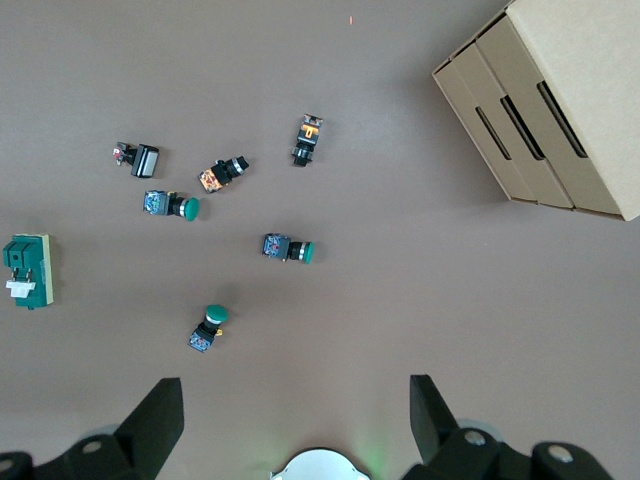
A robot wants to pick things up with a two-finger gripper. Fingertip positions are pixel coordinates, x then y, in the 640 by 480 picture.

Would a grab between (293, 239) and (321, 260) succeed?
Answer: No

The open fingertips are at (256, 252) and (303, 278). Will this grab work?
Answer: No

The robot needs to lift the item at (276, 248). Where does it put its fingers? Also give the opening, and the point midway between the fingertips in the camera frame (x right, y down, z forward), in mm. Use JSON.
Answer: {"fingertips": [[285, 262], [292, 231]], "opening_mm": 55, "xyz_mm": [-55, 9, 640]}

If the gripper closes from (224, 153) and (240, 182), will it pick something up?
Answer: Yes

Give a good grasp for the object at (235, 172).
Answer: [[215, 157], [236, 186]]

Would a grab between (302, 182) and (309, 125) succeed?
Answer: No

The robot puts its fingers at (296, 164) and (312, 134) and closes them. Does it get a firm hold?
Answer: No

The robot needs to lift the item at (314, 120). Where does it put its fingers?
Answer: [[292, 137], [321, 148]]

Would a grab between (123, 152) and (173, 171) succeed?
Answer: No

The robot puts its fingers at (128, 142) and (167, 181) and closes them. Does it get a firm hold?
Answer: No

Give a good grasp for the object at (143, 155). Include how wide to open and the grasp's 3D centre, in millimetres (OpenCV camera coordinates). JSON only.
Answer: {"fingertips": [[138, 186], [151, 134]], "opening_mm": 85, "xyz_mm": [-282, -129, 613]}

